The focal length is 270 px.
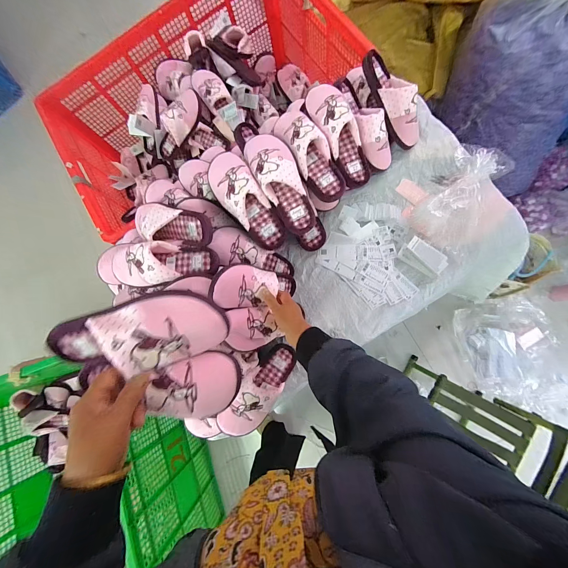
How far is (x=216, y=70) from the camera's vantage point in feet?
3.328

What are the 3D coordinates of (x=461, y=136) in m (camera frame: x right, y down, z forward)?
(0.678, -0.562, 1.015)

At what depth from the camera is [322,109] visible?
23.45 inches

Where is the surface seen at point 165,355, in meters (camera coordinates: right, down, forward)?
(-0.157, 0.094, 0.351)

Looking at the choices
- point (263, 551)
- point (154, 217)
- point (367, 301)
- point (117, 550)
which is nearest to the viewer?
point (263, 551)

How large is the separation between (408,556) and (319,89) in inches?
29.95

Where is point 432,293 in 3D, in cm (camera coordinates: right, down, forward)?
(38.3, 2.4, 68.5)

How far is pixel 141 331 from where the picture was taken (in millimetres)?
325

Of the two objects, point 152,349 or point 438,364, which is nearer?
point 152,349

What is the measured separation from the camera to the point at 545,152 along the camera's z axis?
0.983 meters

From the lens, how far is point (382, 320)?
0.690 metres

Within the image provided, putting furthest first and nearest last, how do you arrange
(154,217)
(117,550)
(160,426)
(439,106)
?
(439,106) → (160,426) → (154,217) → (117,550)

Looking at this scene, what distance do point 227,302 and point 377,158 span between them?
0.516m

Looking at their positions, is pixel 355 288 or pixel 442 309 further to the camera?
pixel 442 309

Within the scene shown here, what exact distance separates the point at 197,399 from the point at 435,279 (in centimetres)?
61.0

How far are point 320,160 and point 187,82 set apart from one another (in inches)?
28.08

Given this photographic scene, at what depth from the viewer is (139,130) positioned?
0.922 meters

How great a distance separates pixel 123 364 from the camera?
0.323 metres

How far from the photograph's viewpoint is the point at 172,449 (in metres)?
0.973

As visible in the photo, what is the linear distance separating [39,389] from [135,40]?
4.472ft

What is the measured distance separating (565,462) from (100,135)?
191.7 cm

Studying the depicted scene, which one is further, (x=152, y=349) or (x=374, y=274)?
(x=374, y=274)

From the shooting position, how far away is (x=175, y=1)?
91.9 centimetres
